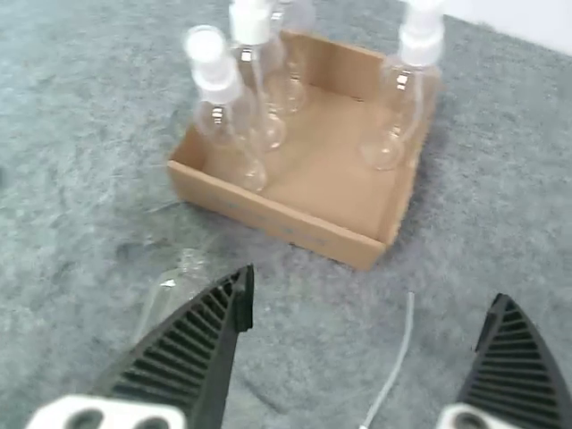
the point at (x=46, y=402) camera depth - 0.26m
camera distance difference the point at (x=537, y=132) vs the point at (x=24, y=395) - 0.10m
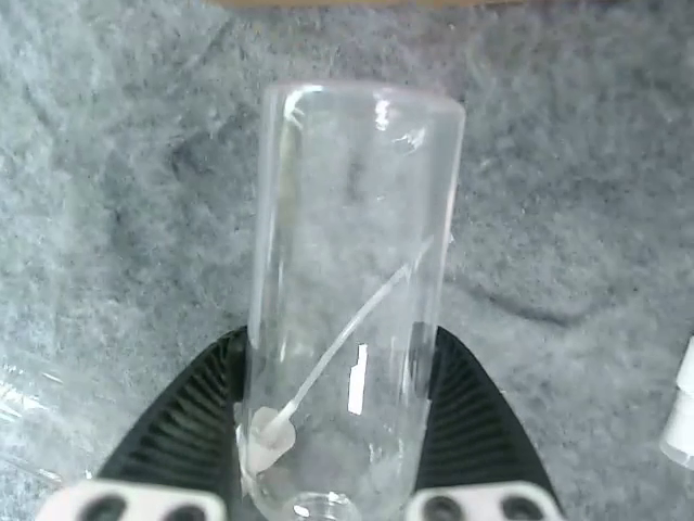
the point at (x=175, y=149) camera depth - 0.20m
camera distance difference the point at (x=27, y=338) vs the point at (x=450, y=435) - 0.14m
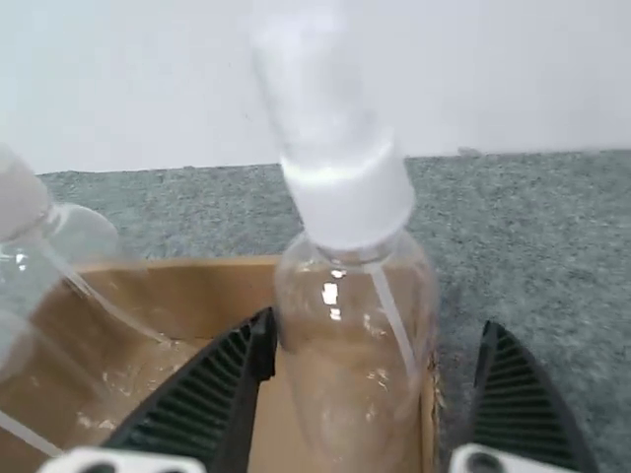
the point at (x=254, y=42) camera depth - 0.27m
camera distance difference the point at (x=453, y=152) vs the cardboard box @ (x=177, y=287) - 0.09m
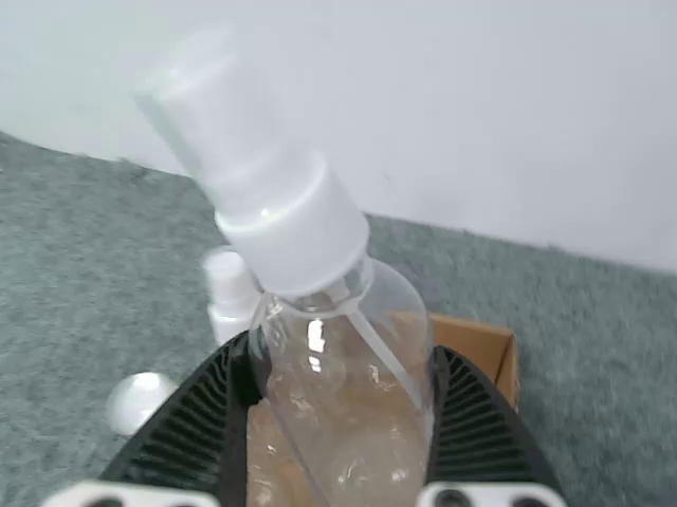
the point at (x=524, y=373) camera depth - 0.31m
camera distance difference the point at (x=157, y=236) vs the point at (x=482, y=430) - 0.33m
